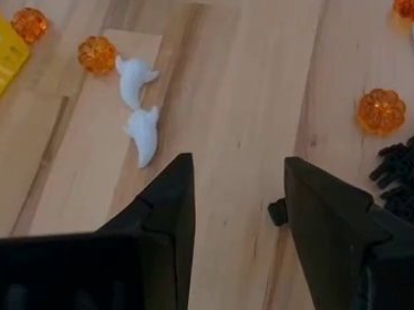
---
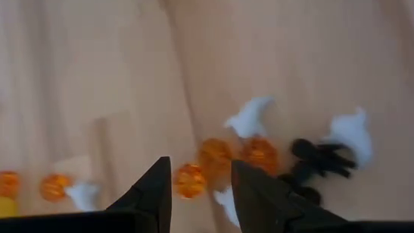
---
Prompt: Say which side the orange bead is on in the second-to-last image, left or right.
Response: right

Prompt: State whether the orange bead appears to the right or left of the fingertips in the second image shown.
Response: left

